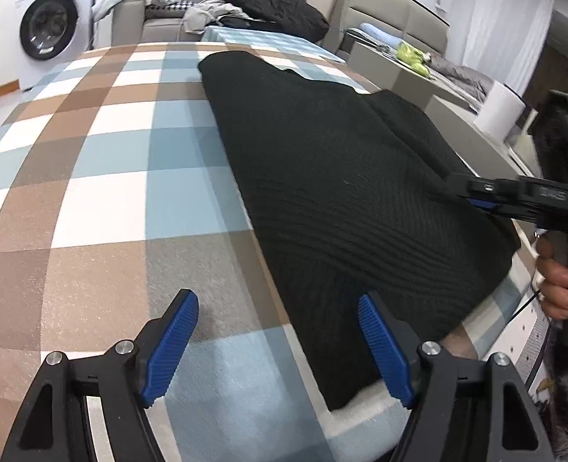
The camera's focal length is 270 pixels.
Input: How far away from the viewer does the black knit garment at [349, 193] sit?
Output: around 0.194 m
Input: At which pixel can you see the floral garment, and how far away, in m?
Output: This photo doesn't show any floral garment.
